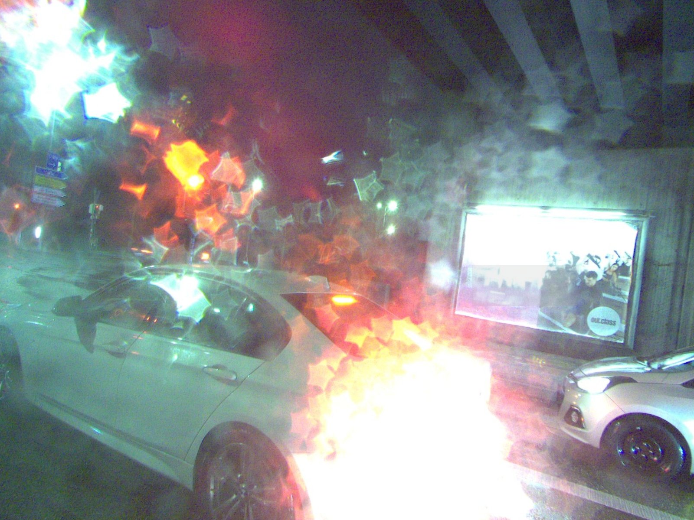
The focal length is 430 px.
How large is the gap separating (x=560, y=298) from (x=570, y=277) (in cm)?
50

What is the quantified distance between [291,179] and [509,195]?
20283 millimetres

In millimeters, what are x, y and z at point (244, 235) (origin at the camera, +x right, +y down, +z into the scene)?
(-17440, -4054, 72117)

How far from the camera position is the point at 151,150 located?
219 ft

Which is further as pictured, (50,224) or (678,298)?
(50,224)

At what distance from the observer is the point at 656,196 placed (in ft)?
30.4

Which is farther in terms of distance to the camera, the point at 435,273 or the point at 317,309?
the point at 435,273

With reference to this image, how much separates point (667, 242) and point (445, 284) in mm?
4701

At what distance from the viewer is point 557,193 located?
10.1 metres

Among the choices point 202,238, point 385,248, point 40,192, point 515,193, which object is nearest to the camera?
point 515,193

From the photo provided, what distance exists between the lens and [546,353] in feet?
32.1

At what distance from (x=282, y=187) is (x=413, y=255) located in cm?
1579

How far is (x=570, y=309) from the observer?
973 cm

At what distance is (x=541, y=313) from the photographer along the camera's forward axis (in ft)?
32.8

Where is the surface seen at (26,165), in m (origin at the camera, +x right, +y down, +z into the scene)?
(-17.66, -4.99, 23.21)

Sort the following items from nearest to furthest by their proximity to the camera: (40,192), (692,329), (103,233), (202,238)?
(692,329), (202,238), (40,192), (103,233)

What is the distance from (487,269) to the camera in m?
10.6

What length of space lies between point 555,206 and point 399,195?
86.8 feet

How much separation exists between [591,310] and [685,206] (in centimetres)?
268

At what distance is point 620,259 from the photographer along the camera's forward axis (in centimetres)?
937

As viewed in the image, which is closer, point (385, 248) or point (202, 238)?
point (202, 238)

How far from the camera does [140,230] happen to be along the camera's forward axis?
4934cm

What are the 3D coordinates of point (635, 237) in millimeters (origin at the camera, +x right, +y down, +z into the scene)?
(6093, -451, 9268)
